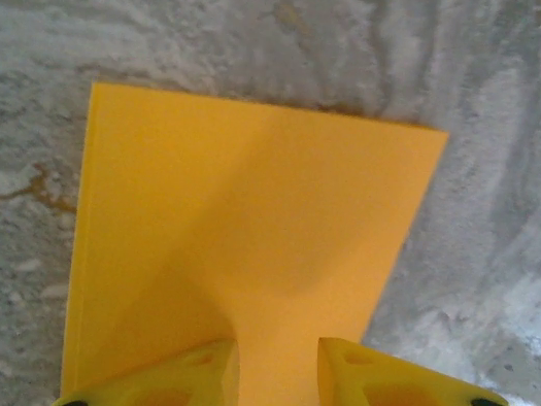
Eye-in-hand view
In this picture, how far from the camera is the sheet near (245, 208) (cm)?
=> 8.2
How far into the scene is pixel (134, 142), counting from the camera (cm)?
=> 6.2
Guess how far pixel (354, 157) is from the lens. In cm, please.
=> 9.6
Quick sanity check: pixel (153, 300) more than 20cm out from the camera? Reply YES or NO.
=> NO
